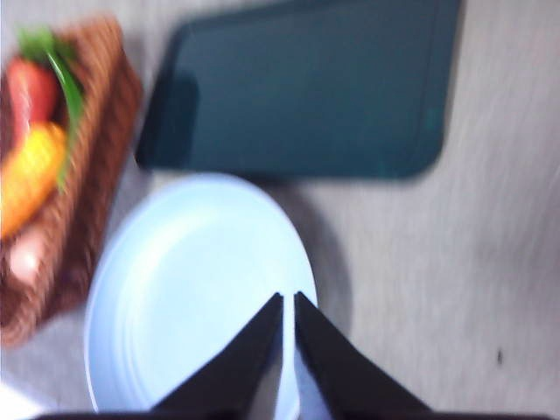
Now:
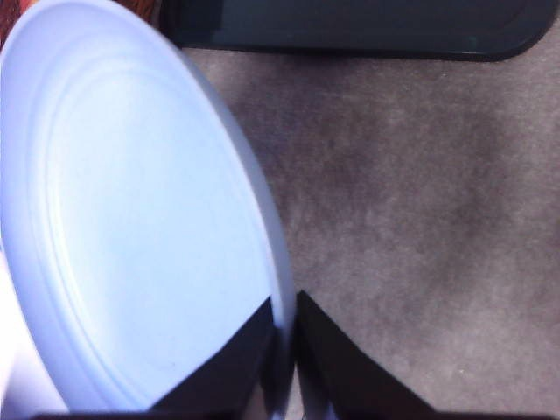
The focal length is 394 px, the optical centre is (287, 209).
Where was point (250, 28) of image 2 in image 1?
[214, 155]
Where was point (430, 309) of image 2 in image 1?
hidden
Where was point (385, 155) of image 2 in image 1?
[327, 259]
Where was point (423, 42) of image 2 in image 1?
[349, 168]
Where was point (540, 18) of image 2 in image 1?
[434, 150]
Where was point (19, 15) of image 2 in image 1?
[11, 143]
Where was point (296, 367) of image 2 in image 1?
on the gripper
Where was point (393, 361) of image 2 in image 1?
out of view
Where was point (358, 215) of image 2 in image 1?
hidden
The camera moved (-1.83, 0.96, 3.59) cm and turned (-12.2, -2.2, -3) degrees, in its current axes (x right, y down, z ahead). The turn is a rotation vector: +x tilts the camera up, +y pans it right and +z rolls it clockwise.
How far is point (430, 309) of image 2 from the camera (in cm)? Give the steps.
Match in image 1: hidden, so can't triangulate
Estimated depth ≈ 19.6 cm
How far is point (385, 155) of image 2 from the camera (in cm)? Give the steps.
Match in image 1: (327, 259)
Lens distortion: small
With the camera's turn undone = (327, 259) rotated by (12.2, 2.2, 3) degrees = (342, 177)
Shift in x = 342 - 385 = -43 px
Pixels from centre = 342 - 287 = 55 px
Depth = (focal length · move right - pixels from centre · move ahead) / shift = (394 · (-1.83) - 55 · 3.59) / (-43) = (-721.02 - 197.45) / (-43) = -918.47 / (-43) = 21.4 cm
